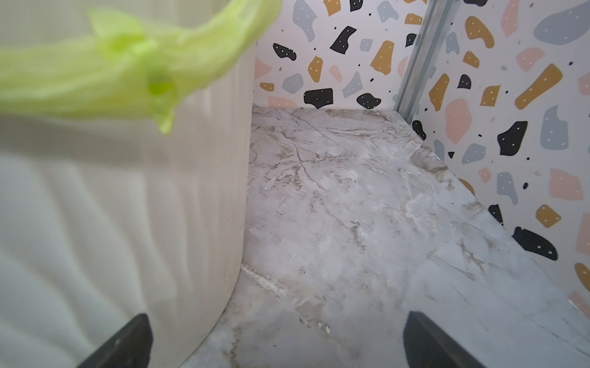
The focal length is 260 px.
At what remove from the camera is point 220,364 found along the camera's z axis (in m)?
0.16

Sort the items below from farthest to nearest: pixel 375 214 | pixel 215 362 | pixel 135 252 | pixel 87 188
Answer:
pixel 375 214
pixel 215 362
pixel 135 252
pixel 87 188

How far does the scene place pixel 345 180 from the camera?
1.046 ft

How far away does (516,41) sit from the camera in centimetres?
32.6

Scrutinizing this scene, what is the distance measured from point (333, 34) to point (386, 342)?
418mm

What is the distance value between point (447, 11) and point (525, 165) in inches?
9.92

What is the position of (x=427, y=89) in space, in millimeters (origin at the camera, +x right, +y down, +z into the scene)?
(237, -159, 478)

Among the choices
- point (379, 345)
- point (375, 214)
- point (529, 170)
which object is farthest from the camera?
point (529, 170)

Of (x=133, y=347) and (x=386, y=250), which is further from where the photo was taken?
(x=386, y=250)

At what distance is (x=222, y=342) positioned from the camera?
17.3 cm

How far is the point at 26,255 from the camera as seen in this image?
6.0cm

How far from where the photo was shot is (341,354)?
17.7 centimetres

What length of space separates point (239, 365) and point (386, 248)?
15.6 centimetres

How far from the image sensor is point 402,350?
0.18 m

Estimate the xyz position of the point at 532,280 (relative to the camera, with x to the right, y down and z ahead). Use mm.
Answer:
(208, 80, 241)

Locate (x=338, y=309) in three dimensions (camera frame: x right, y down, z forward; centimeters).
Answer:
(3.3, 8.9, 20.0)

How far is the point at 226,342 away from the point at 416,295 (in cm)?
15.2

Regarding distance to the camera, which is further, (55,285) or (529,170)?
(529,170)

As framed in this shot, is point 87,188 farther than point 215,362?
No

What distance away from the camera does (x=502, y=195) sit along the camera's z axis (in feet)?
1.13

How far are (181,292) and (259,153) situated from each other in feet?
0.79

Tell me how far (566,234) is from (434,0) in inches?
13.87

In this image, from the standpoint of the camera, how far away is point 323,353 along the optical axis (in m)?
0.18
